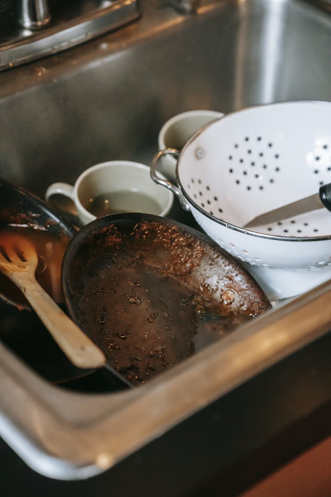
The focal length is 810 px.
Find the depth of the white ceramic mug at (115, 191). Give it in m.
Answer: Approx. 0.94 m
How long is the white ceramic mug at (115, 191) physically? Give it in m.
Answer: Approx. 0.14 m
Width of the cast iron pan at (154, 292) please. Give it in m.
Answer: Approx. 0.20 m
How wide is the wooden utensil handle at (62, 328), so I know how far to open the claw? Give it in m.
Answer: Approx. 0.02 m
Guess how far the colander handle at (166, 181) is from the lens. Give it in m.
Answer: Approx. 0.82 m
